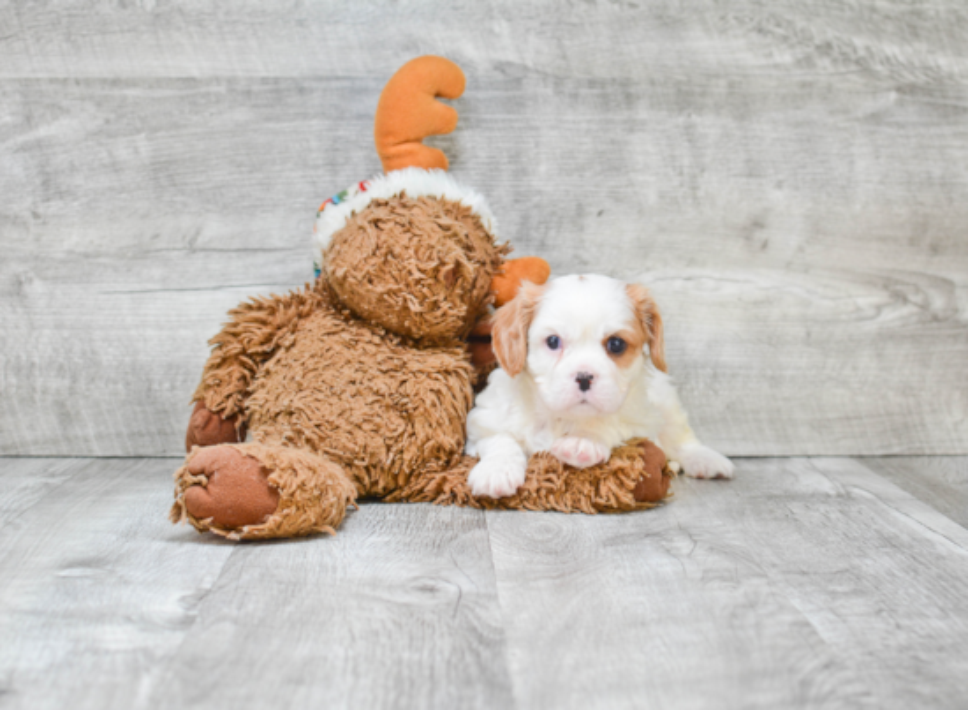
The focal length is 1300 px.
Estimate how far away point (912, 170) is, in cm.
106.6
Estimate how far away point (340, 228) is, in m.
0.923
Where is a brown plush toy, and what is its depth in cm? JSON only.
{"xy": [375, 356], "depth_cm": 90.7}
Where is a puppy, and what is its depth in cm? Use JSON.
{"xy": [579, 384], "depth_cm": 84.8}
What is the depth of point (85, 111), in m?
1.022
